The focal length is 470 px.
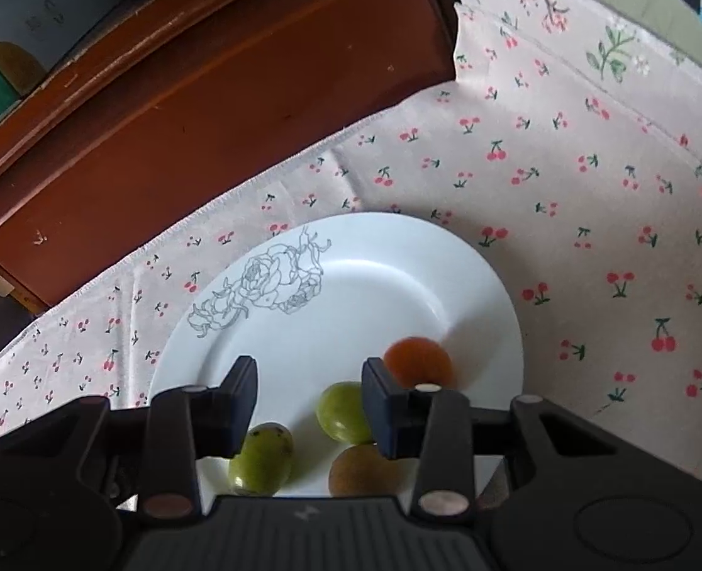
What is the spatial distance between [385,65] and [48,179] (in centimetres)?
27.0

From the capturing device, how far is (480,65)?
29.8 cm

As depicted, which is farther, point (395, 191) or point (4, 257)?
point (4, 257)

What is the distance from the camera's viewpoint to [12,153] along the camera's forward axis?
255 millimetres

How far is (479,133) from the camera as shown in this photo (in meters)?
0.29

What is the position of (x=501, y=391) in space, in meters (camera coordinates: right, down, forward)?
(0.062, 0.044, 0.182)

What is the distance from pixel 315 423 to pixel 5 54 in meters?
0.31

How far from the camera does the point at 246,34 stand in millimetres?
271

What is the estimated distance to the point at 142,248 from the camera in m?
0.36

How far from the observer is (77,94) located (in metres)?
0.25

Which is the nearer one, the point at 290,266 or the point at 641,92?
the point at 641,92

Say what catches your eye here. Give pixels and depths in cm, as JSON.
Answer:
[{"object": "orange", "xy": [418, 360], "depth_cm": 18.4}, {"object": "white plate", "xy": [474, 288], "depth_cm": 21.7}, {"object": "brown kiwi", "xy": [362, 471], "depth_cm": 17.1}]

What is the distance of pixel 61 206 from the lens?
0.32 meters

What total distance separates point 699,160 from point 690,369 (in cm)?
8.7

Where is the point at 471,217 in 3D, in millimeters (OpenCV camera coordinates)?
(69, -38, 258)

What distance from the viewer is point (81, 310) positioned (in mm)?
360

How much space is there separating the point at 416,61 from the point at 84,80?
9.31 inches

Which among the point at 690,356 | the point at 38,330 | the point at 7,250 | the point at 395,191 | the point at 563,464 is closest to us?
the point at 563,464
